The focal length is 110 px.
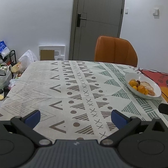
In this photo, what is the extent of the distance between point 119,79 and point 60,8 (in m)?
1.563

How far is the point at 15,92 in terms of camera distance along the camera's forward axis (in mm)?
348

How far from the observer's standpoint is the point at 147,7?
958 millimetres

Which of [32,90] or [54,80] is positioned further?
[54,80]

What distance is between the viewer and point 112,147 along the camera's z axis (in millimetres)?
56

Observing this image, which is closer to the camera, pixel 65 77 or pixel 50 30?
pixel 65 77

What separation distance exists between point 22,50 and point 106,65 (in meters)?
1.632

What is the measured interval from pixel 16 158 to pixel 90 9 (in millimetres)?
1918

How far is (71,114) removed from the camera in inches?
12.19

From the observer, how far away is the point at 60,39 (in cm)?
167.6

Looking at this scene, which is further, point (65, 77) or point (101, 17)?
point (101, 17)

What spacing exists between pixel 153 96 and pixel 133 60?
62.6 cm

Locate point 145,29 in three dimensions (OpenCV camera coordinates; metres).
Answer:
(0.826, -0.711, 1.119)

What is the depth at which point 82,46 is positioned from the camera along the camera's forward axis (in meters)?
1.800

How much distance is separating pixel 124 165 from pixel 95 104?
1.063 feet

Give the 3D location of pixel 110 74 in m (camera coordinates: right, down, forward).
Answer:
(0.142, -0.049, 0.559)

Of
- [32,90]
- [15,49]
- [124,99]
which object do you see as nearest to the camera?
[32,90]

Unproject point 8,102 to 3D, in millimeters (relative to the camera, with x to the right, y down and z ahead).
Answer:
(-255, 63, 292)

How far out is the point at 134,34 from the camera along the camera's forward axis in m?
1.380

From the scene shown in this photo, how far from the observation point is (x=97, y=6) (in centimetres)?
145.1

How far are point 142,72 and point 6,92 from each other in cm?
175.1

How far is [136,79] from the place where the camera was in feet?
1.744

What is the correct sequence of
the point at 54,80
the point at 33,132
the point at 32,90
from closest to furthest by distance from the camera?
the point at 33,132 < the point at 32,90 < the point at 54,80
